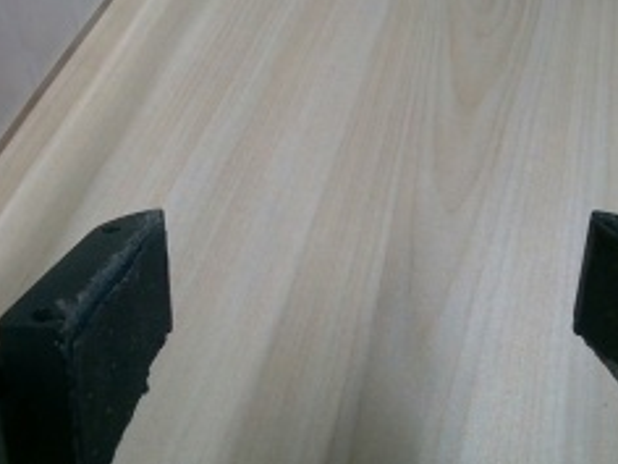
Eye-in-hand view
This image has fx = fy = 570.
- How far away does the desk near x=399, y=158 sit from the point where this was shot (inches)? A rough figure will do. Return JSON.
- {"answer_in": 7}
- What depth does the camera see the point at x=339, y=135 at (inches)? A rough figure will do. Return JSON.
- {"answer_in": 7}
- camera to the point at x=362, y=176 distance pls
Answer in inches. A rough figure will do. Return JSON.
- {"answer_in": 7}
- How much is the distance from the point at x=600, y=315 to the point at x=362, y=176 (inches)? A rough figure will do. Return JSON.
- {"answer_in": 4}
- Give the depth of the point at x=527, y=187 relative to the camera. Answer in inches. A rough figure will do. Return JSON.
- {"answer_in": 7}
